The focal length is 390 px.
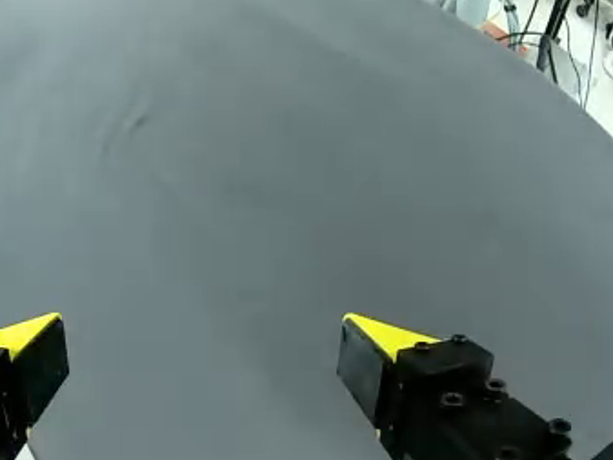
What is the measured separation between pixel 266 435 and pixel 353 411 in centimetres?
7.1

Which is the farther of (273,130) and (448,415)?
(273,130)

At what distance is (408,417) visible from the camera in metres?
0.07

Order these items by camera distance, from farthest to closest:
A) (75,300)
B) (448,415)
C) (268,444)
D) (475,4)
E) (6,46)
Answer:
(475,4) > (6,46) > (75,300) > (268,444) > (448,415)

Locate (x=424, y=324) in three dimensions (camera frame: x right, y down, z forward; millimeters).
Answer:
(98, 77, 296)

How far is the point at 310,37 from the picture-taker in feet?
1.31

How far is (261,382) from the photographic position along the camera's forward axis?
294 mm

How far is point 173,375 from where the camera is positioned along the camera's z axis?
0.989 feet

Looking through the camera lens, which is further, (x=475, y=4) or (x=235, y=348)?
(x=475, y=4)

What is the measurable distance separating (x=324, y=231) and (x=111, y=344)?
220 mm

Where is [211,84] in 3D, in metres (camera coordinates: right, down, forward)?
(-0.102, -0.162, 0.396)

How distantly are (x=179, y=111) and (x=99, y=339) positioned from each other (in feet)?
0.84

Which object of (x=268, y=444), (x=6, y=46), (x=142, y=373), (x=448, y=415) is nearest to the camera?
(x=448, y=415)

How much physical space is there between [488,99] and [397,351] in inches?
13.71

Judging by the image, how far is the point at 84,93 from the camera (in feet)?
1.39

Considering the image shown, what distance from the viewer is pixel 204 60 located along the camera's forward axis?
410mm

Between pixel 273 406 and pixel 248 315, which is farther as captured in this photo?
pixel 248 315

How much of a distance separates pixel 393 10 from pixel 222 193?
0.30 meters

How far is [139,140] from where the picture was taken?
0.39m

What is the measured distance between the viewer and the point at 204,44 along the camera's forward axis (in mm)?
419

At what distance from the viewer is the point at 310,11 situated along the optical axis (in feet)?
1.36

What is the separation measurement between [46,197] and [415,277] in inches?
16.02

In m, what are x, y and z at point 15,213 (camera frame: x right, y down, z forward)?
(-0.355, -0.010, 0.376)
